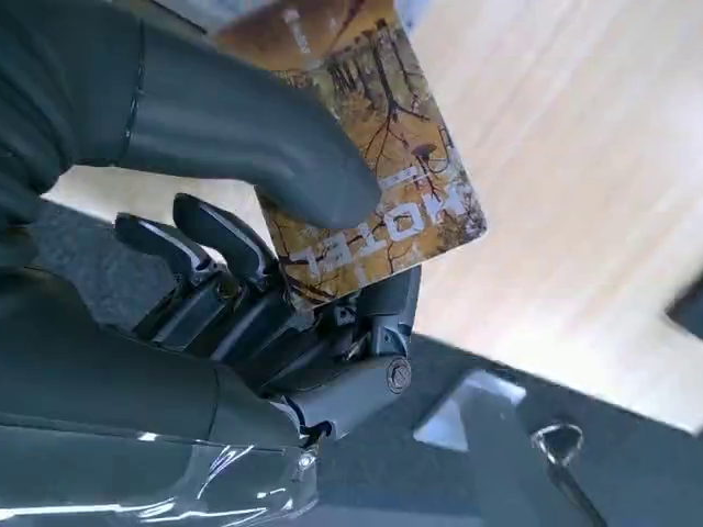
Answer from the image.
1. Based on this photo, what's the distance between the brown hotel card located at x=385, y=175 and the point at x=538, y=101? A rough figure will do.
135 mm
2. Based on this photo, what's the distance between the point at x=488, y=256 and the point at x=119, y=190? A rough figure will do.
178 mm
3. Based on this photo, what's the distance between the point at x=614, y=45 and the point at x=512, y=292? A rough figure will do.
135 mm
4. Based on this photo, what's the distance between the point at x=562, y=146 and the point at x=430, y=329? A rough figure will do.
119 mm
5. Camera-to-brown hotel card located at x=385, y=175 range? A rough figure will do.
116 mm
